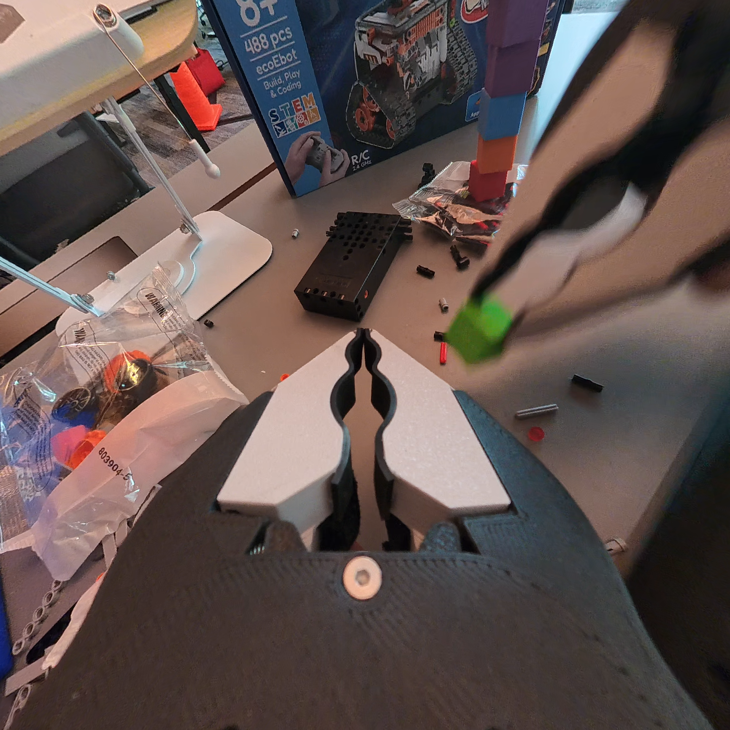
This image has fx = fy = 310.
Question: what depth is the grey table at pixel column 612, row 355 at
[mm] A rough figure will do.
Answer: 193 mm

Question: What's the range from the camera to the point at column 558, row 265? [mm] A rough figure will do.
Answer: 178 mm

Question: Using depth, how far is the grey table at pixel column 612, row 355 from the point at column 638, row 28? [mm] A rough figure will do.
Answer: 155 mm

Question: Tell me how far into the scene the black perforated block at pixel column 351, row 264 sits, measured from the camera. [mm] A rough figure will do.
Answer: 253 mm

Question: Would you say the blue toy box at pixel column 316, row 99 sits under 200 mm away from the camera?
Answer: No

